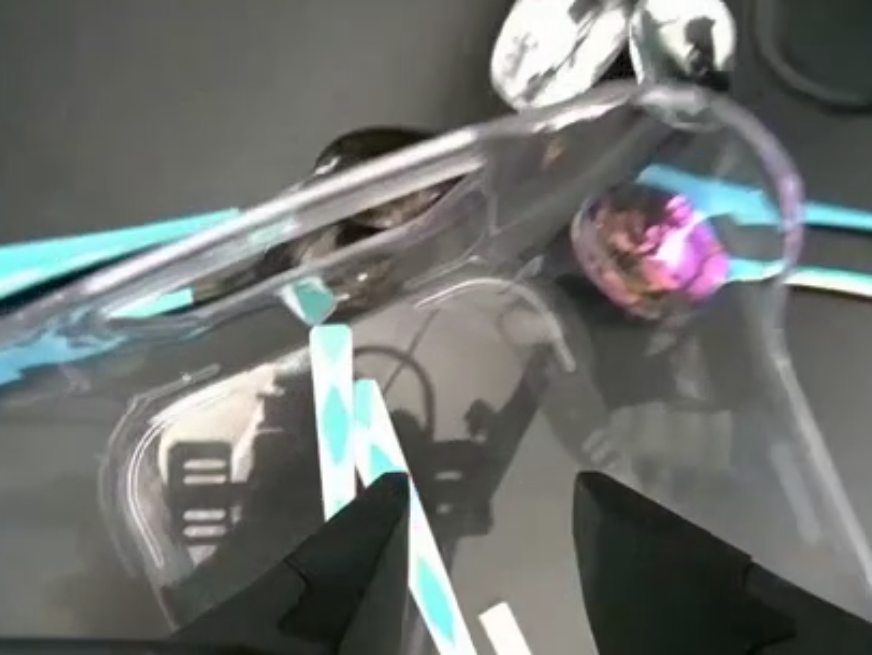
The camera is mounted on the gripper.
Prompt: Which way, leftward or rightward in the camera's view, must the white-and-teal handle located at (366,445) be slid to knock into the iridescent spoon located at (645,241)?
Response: rightward

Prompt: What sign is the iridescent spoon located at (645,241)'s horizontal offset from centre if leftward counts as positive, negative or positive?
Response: negative

